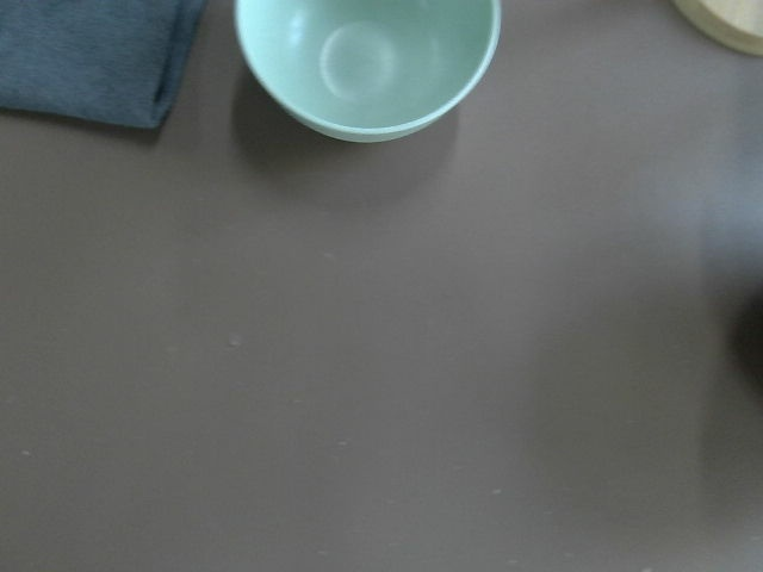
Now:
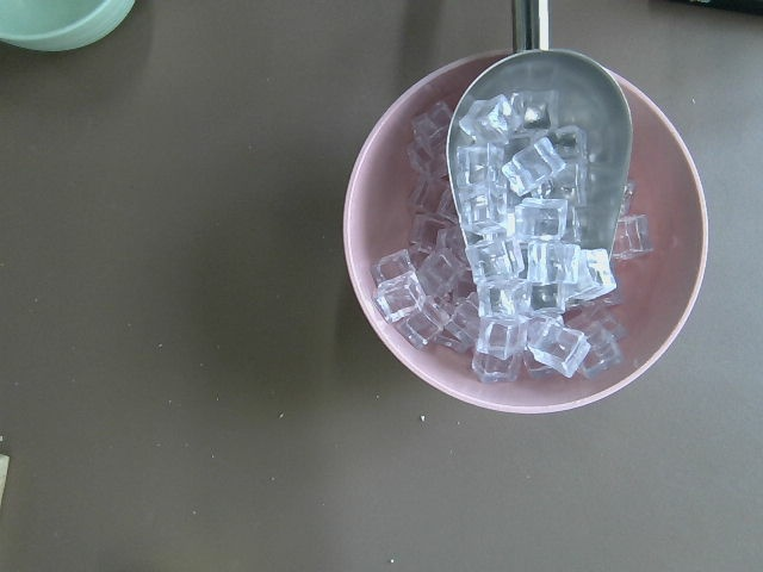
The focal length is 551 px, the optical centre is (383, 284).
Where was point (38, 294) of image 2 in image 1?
[321, 435]
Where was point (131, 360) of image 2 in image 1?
[439, 511]
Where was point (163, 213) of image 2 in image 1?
[463, 328]
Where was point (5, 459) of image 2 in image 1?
out of view
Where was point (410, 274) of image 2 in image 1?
out of view
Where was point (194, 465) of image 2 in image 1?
out of view
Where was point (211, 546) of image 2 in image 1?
out of view
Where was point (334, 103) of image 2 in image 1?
[646, 190]
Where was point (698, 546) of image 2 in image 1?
out of view
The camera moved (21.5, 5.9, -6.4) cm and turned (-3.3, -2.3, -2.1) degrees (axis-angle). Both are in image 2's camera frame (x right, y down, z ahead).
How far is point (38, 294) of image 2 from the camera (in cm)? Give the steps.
In image 1: (321, 435)
Lens distortion: small
Without the rotation = (321, 435) rotated by (3.3, 2.3, 2.1) degrees = (339, 399)
Disparity in x = 339 - 38 = 301 px
Pixels from centre = 339 - 383 = -44 px
Depth = (focal length * move right - pixels from centre * move ahead) / disparity = (551 * 21.5 - (-44) * (-6.4)) / 301 = (11846.5 - 281.6) / 301 = 11564.9 / 301 = 38.4 cm
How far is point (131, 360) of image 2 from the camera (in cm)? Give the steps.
In image 1: (439, 511)
Lens distortion: small
Without the rotation = (439, 511) rotated by (3.3, 2.3, 2.1) degrees = (452, 478)
Disparity in x = 452 - 131 = 321 px
Pixels from centre = 452 - 383 = 69 px
Depth = (focal length * move right - pixels from centre * move ahead) / disparity = (551 * 21.5 - 69 * (-6.4)) / 321 = (11846.5 - (-441.6)) / 321 = 12288.1 / 321 = 38.3 cm
